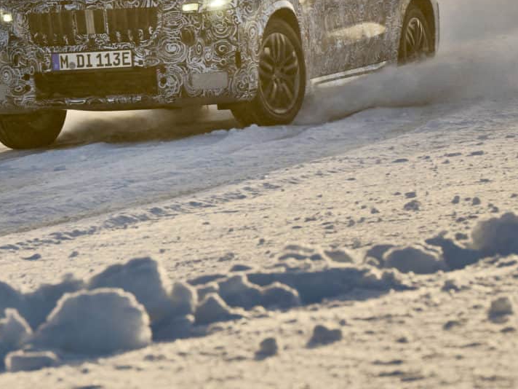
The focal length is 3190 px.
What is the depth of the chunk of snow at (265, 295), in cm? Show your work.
Edge pixels: (218, 286), (300, 303)
True size ≈ 27.8 cm
Apparent size = √((300 - 218)² + (303 - 286)²) = 84 px
Distance from the camera = focal length × true size / apparent size = 3190 × 27.8 / 84 = 1055.7 cm
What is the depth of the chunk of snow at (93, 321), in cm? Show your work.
Edge pixels: (34, 336), (150, 326)
True size ≈ 35.4 cm
Apparent size = √((150 - 34)² + (336 - 326)²) = 116 px
Distance from the camera = focal length × true size / apparent size = 3190 × 35.4 / 116 = 973.5 cm
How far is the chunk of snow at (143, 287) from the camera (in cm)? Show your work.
Edge pixels: (108, 266), (190, 314)
True size ≈ 30.7 cm
Apparent size = √((190 - 108)² + (314 - 266)²) = 95 px
Distance from the camera = focal length × true size / apparent size = 3190 × 30.7 / 95 = 1030.9 cm
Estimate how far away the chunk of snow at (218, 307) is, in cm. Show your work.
Edge pixels: (193, 315), (240, 315)
True size ≈ 15.2 cm
Apparent size = 240 - 193 = 47 px
Distance from the camera = focal length × true size / apparent size = 3190 × 15.2 / 47 = 1031.7 cm
